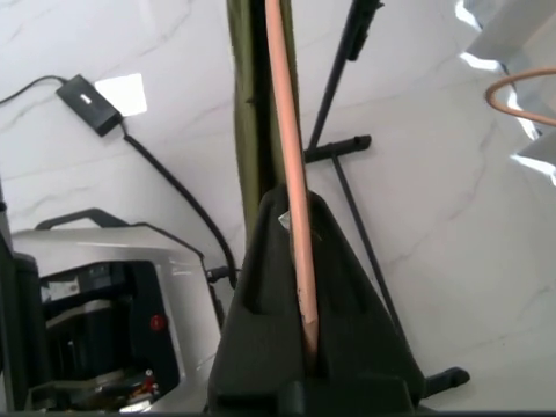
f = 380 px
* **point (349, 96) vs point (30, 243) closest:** point (30, 243)
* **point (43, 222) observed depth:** 0.837 m
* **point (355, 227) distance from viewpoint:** 1.123 m
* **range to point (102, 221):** 0.844 m
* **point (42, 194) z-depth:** 1.068 m
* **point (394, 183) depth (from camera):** 1.178 m
